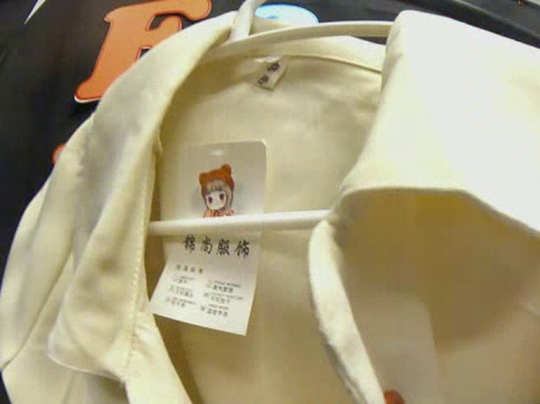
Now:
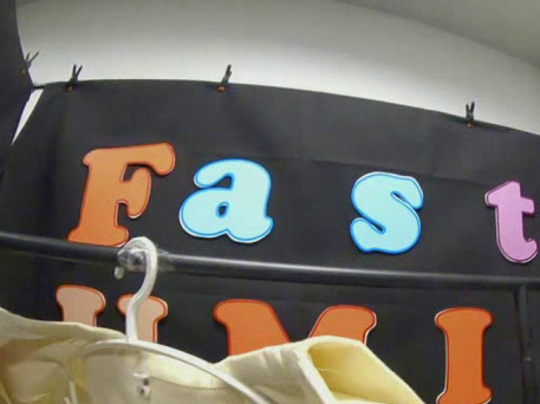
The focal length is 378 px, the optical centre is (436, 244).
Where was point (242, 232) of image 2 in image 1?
hidden
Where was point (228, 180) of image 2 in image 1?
hidden
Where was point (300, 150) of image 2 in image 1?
[352, 2]
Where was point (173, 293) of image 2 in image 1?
hidden
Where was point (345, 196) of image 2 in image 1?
hidden
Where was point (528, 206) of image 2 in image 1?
out of view
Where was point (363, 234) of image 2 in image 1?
hidden
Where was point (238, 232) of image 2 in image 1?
hidden
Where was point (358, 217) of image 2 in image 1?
hidden
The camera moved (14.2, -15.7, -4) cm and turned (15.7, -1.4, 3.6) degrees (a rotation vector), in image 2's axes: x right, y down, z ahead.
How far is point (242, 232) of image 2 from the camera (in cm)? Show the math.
In image 1: hidden, so can't triangulate
Estimated depth ≈ 82.0 cm
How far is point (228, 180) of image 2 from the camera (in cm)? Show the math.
In image 1: hidden, so can't triangulate
Estimated depth ≈ 84.6 cm
